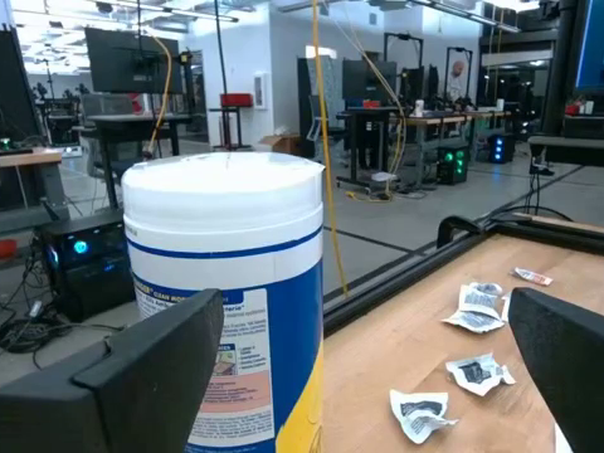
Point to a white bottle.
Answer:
(229,290)

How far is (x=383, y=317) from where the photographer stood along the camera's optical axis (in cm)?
46.7

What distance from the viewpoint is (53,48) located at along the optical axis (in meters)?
4.54

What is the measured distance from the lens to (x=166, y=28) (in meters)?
5.41

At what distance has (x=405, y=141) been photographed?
15.531ft

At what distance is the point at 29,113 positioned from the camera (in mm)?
2645

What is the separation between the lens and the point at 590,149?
0.97m

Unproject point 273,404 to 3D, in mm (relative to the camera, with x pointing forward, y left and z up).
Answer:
(215, 15, -94)

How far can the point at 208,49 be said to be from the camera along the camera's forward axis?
5.73 metres

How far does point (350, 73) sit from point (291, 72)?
210.4 centimetres

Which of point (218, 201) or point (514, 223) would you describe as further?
point (514, 223)

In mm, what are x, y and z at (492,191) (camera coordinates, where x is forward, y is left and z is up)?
(4436, -2136, 387)

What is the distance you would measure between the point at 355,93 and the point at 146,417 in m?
4.46

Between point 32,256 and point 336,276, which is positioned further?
point 336,276

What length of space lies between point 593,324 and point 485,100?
6.20 meters

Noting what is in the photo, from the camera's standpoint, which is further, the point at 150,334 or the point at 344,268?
the point at 344,268

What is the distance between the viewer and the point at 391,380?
36.4 cm

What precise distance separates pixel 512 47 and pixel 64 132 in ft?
17.95
